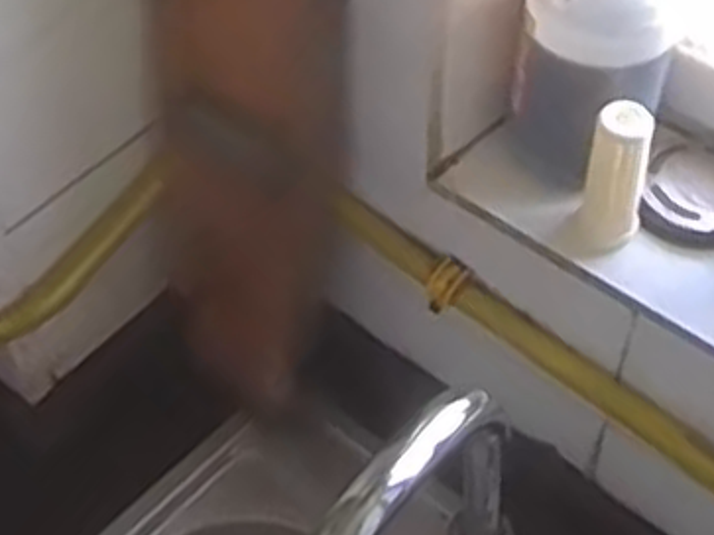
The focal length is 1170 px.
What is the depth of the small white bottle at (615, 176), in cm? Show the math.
Edges: (626, 100), (602, 253)
Physical span ~ 8.5 cm
Span in the image = sqrt((626 - 602)**2 + (253 - 100)**2) = 155 px
Depth = focal length * physical span / span in the image = 1170 * 8.5 / 155 = 64.2 cm
